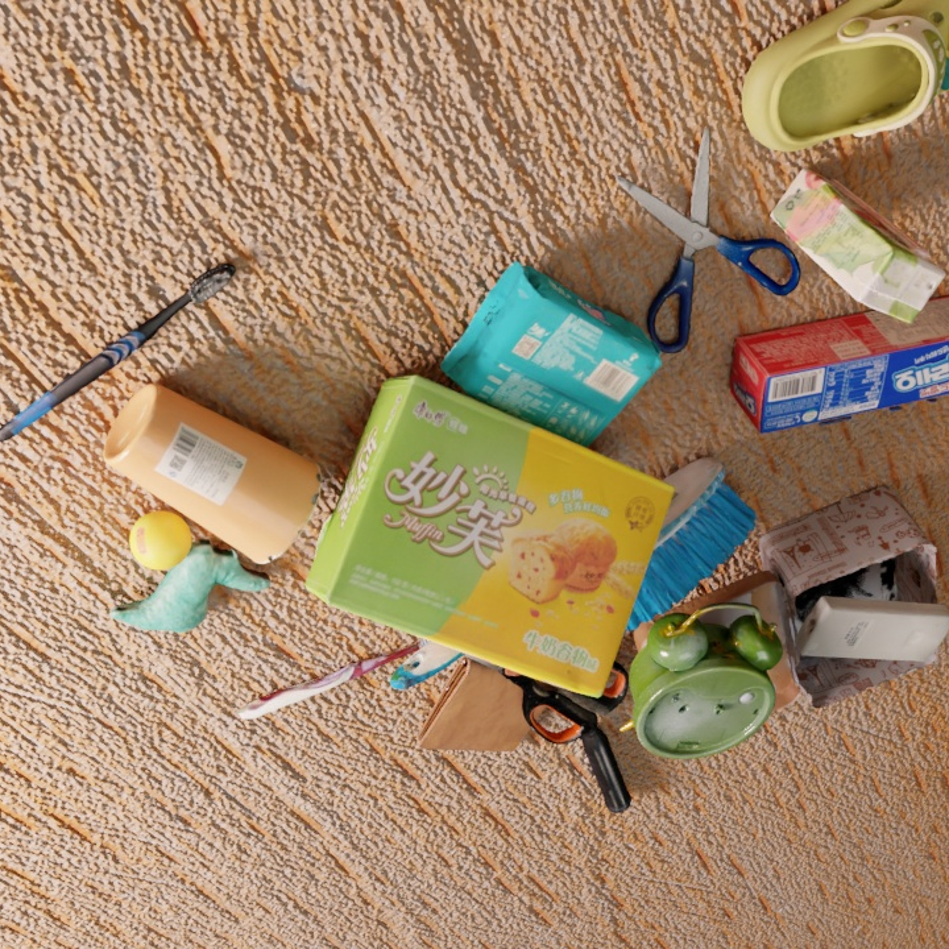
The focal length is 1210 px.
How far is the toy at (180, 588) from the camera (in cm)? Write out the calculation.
Opposite edges: (115, 620), (236, 554)
True size across the view ≈ 9.9 cm
Apparent size = √((236 - 115)² + (620 - 554)²) = 138 px
Depth = focal length × true size / apparent size = 1210 × 9.9 / 138 = 86.8 cm
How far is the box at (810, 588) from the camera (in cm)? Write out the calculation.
Opposite edges: (691, 607), (909, 513)
True size across the view ≈ 20.8 cm
Apparent size = √((909 - 691)² + (607 - 513)²) = 237 px
Depth = focal length × true size / apparent size = 1210 × 20.8 / 237 = 106.2 cm
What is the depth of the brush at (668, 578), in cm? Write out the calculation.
Opposite edges: (393, 688), (724, 467)
True size across the view ≈ 30.2 cm
Apparent size = √((724 - 393)² + (688 - 467)²) = 398 px
Depth = focal length × true size / apparent size = 1210 × 30.2 / 398 = 91.8 cm
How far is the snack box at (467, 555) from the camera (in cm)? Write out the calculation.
Opposite edges: (345, 476), (639, 588)
True size across the view ≈ 21.2 cm
Apparent size = √((639 - 345)² + (588 - 476)²) = 315 px
Depth = focal length × true size / apparent size = 1210 × 21.2 / 315 = 81.4 cm
